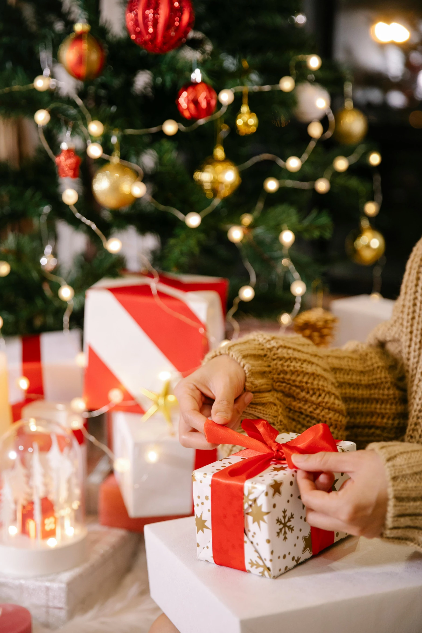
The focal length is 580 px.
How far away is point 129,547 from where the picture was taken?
3.36ft

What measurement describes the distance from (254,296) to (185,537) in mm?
761

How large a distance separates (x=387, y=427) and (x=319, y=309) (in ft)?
1.68

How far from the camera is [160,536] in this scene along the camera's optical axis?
609mm

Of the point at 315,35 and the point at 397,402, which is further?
the point at 315,35

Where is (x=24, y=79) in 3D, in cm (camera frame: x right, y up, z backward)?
(-35, 44, -108)

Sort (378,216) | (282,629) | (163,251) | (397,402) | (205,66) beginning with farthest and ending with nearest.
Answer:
1. (378,216)
2. (163,251)
3. (205,66)
4. (397,402)
5. (282,629)

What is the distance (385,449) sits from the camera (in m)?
0.53

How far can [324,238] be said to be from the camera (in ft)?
6.57

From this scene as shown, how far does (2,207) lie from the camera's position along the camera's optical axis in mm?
1263

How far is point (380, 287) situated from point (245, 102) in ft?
3.05

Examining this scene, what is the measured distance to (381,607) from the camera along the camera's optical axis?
520 mm

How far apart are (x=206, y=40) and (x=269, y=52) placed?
136mm

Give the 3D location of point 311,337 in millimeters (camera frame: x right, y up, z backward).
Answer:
(209, -44, -1209)

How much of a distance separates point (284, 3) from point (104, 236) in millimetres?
594

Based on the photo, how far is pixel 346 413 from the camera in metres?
0.74

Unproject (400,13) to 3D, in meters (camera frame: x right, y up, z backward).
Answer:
(0.52, 0.83, -1.58)

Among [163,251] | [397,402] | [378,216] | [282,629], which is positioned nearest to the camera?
[282,629]

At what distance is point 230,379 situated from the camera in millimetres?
643

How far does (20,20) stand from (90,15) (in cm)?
23

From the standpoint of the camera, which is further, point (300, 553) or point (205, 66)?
point (205, 66)

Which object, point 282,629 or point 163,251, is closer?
point 282,629

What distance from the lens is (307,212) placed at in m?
1.93
